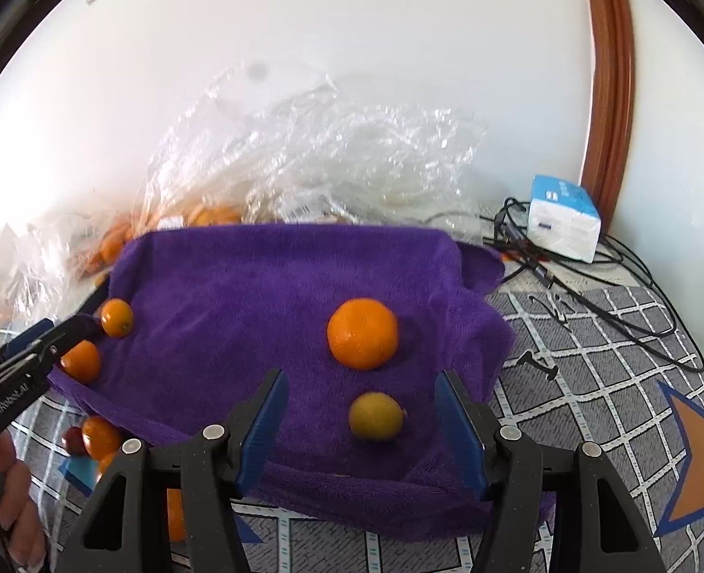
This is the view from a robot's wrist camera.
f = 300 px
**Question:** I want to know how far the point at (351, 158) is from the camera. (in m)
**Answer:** Roughly 0.308 meters from the viewpoint.

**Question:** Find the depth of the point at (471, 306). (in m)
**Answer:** Estimated at 0.162 meters.

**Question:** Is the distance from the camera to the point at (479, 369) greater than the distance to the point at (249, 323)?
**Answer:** No

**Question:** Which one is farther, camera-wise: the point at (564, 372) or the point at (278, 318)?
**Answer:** The point at (278, 318) is farther.

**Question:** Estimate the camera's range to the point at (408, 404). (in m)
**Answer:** Roughly 0.153 meters from the viewpoint.

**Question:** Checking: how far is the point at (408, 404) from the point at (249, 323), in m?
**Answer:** Looks like 0.129 meters.

